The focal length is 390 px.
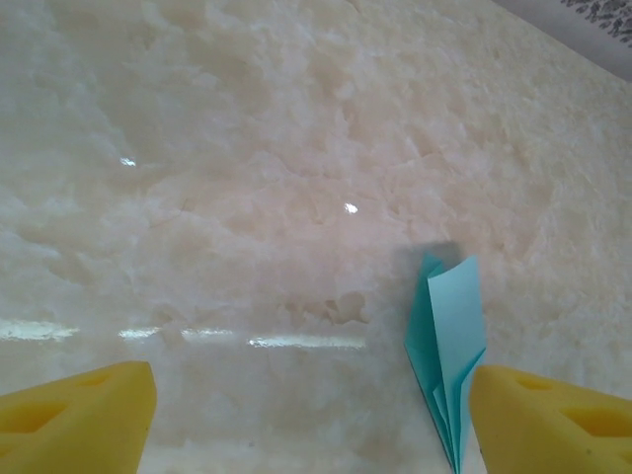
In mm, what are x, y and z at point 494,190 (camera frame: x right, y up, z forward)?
(215, 59, 450)

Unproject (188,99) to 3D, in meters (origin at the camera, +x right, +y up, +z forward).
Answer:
(-0.093, 0.108, 0.296)

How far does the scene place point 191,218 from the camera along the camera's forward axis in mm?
282

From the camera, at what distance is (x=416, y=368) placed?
1.149 ft

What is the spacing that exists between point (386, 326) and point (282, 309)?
10.2cm

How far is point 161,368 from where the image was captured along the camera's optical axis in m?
0.257

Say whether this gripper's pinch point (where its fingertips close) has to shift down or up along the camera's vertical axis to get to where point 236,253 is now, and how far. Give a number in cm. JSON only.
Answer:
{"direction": "up", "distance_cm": 2.5}

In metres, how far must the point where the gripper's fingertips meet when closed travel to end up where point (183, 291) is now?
0.199

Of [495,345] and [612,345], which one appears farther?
[612,345]

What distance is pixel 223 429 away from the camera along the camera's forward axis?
0.268 metres

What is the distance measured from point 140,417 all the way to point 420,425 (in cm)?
31.8

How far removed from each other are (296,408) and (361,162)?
0.722 feet

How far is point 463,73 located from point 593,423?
47.3cm

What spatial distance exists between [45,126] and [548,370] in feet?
1.748

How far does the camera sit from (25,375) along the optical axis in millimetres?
223

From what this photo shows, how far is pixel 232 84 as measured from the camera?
1.036ft

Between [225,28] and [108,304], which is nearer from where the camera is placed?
[108,304]

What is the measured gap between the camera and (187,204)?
11.13 inches

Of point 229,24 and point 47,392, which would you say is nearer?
point 47,392

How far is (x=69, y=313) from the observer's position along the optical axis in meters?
0.238

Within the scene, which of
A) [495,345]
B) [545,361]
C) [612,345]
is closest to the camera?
[495,345]

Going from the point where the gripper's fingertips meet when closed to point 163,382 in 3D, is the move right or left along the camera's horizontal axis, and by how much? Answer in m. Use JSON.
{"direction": "left", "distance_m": 0.098}

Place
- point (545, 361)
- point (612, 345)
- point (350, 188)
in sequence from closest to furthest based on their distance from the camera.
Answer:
point (350, 188) → point (545, 361) → point (612, 345)

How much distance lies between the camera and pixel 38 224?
9.38 inches

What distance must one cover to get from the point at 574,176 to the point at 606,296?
171 mm

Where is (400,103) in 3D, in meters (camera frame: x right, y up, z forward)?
(0.094, 0.142, 0.402)

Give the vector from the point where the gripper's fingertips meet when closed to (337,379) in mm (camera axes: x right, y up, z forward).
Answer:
(22, -79, 221)
